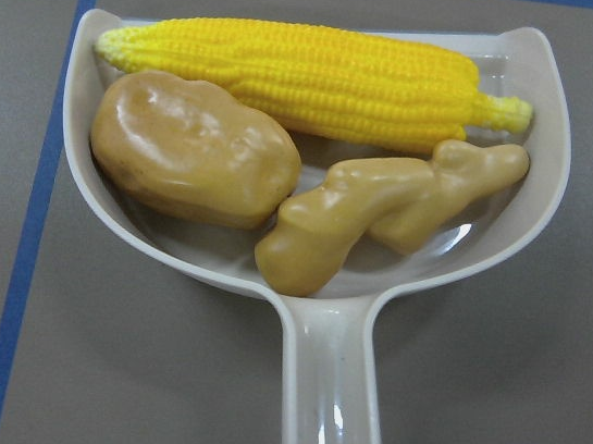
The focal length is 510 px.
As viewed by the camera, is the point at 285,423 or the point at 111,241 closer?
the point at 285,423

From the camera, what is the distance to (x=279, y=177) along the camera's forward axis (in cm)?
20.5

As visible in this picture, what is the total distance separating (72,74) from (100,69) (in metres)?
0.016

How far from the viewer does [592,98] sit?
28.1 cm

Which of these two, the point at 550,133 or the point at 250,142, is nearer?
the point at 250,142

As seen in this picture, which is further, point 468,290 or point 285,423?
point 468,290

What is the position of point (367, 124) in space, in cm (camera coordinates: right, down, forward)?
(3.1, -4.3, 22.4)

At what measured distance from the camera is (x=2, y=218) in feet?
0.817

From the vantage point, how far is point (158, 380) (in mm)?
230

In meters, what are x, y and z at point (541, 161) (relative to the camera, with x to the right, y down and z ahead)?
(0.110, -0.027, 0.229)

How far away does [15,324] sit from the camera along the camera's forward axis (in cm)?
23.5

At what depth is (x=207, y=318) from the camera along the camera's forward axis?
9.40 inches

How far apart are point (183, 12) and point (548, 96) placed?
0.642 ft

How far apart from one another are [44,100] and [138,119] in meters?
0.104

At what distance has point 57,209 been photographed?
0.825ft

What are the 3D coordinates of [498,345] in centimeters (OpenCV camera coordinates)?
(9.7, 5.9, 24.0)

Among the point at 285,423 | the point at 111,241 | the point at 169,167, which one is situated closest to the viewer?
the point at 285,423

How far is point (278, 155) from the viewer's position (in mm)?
204

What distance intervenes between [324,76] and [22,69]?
6.66 inches

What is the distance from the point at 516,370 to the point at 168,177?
18.1 centimetres

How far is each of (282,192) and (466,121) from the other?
91 millimetres

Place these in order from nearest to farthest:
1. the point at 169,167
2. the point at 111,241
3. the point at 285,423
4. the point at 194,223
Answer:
the point at 285,423
the point at 169,167
the point at 194,223
the point at 111,241

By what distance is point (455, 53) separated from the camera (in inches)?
9.17
